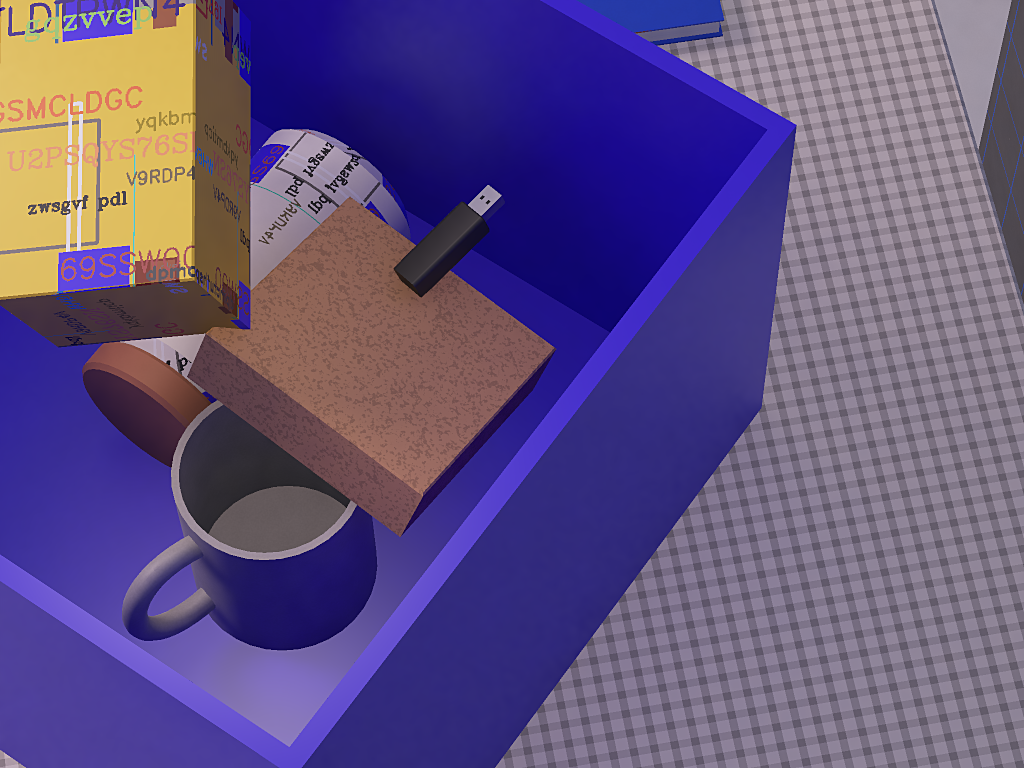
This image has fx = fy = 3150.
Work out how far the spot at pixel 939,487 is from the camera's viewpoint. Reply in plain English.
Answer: The camera sees the spot at pixel 939,487 at a depth of 4.3 ft.
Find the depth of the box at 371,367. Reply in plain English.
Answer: From the viewpoint of this photo, the box at 371,367 is 3.9 ft away.
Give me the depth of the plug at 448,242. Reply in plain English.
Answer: The plug at 448,242 is at a depth of 4.0 ft.
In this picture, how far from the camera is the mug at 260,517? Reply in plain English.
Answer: In this image, the depth of the mug at 260,517 is roughly 4.2 ft.
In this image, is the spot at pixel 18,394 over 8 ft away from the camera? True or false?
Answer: false
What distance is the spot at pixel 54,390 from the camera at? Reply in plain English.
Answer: The spot at pixel 54,390 sits 4.3 ft from the camera.
